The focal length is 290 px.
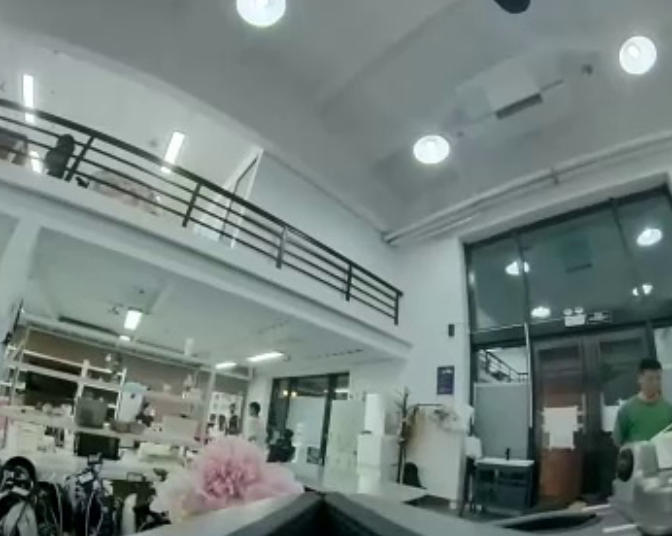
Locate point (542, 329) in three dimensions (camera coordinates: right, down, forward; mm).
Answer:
(2889, 697, 3600)

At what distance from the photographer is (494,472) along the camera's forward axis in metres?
3.001

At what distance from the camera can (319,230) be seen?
4.639m

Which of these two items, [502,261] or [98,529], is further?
[502,261]

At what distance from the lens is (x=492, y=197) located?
4.471 m

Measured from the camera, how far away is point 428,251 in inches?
211.59

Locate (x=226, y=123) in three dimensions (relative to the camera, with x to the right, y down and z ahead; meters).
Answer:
(-1.466, -2.070, 3.960)

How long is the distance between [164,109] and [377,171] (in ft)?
12.303

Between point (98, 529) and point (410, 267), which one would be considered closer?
point (98, 529)

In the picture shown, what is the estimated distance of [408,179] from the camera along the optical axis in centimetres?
535.9

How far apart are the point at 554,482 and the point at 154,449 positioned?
5.018 meters

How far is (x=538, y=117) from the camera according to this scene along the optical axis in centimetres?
363.7

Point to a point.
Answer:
[321, 500]

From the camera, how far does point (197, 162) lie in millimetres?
5381

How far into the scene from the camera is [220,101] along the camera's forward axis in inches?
150.30

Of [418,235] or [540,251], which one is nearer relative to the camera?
[540,251]

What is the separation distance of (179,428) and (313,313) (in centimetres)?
206.8

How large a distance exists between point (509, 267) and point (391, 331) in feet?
7.170
